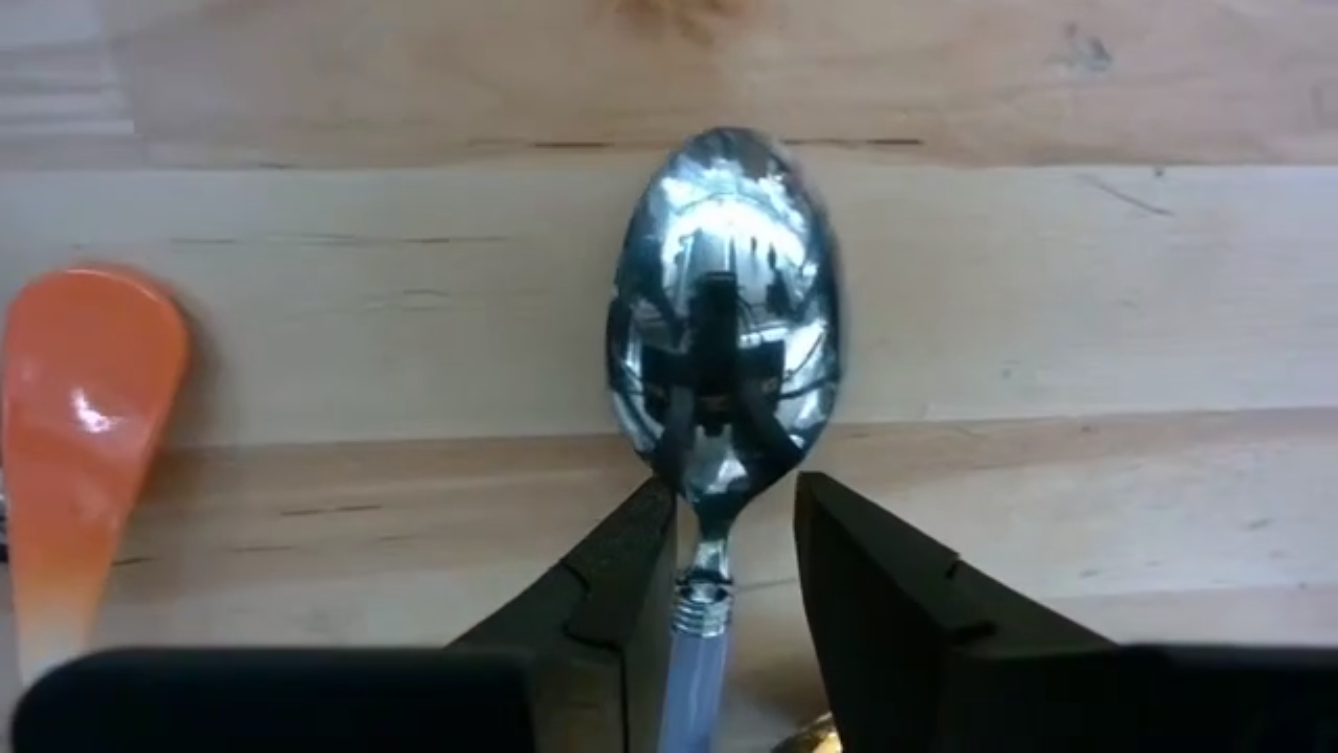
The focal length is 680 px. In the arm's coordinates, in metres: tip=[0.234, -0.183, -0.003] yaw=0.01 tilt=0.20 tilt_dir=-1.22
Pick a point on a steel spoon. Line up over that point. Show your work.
Steel spoon: at (720, 333)
Spot straight below the gripper: (737, 501)
Gap right in the image ~ -0.004 m
Gap up in the image ~ 0.032 m
Image right, in the arm's axes = (cos(yaw), sin(yaw)) = (cos(0.01), sin(0.01)) = (1.000, 0.010)
Image up, in the arm's axes = (-sin(yaw), cos(yaw)) = (-0.010, 1.000)
Move = gap right * image right + gap up * image up = -0.004 * (1.000, 0.010) + 0.032 * (-0.010, 1.000) = (-0.004, 0.032) m
Target = tip + move = (0.234, -0.183) + (-0.004, 0.032) = (0.230, -0.151) m
Distance to move = sqrt((-0.004)**2 + 0.032**2) = 0.032 m
Lined up already (within 0.02 m)? 0.032 >= 0.02, so no
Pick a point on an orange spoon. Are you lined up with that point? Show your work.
Orange spoon: at (78, 427)
Spot straight below the gripper: (737, 501)
Gap right in the image ~ -0.094 m
Gap up in the image ~ 0.021 m
Image right, in the arm's axes = (cos(yaw), sin(yaw)) = (cos(0.01), sin(0.01)) = (1.000, 0.010)
Image up, in the arm's axes = (-sin(yaw), cos(yaw)) = (-0.010, 1.000)
Move = gap right * image right + gap up * image up = -0.094 * (1.000, 0.010) + 0.021 * (-0.010, 1.000) = (-0.094, 0.020) m
Target = tip + move = (0.234, -0.183) + (-0.094, 0.020) = (0.140, -0.163) m
Distance to move = sqrt((-0.094)**2 + 0.020**2) = 0.096 m
Lined up (within 0.02 m)? 0.096 >= 0.02, so no
